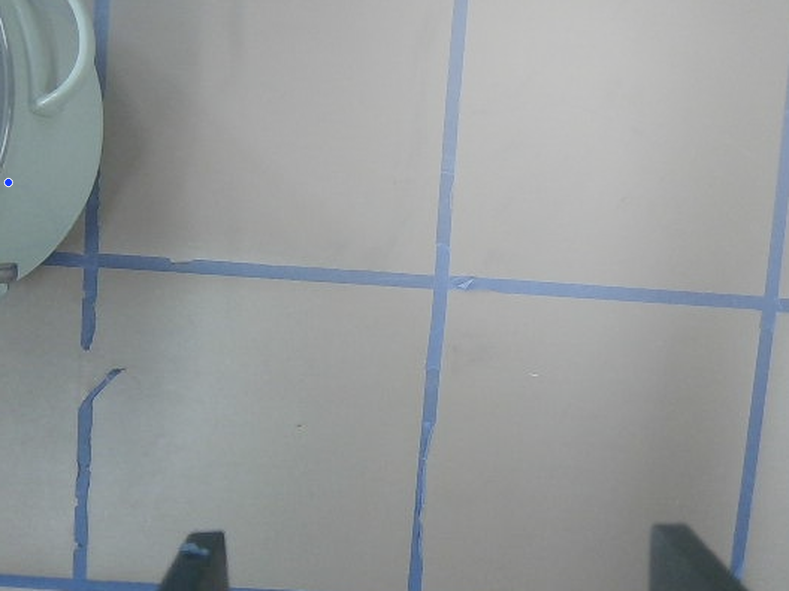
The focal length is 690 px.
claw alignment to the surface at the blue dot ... 20.6 centimetres to the left and 9.4 centimetres up
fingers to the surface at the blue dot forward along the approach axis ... 20.5 centimetres
